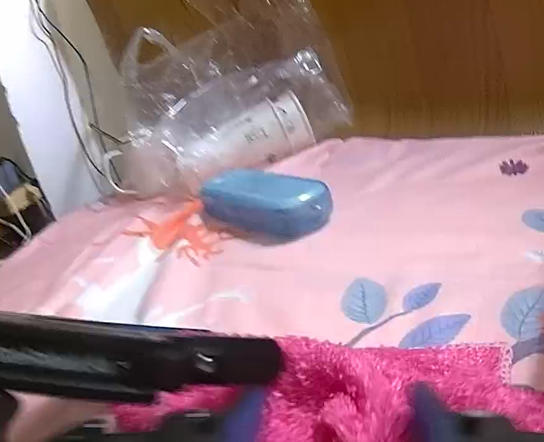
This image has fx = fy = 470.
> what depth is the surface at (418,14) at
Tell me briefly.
It's roughly 42.5 cm from the lens.
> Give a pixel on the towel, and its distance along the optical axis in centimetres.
(362,375), 14.0 cm
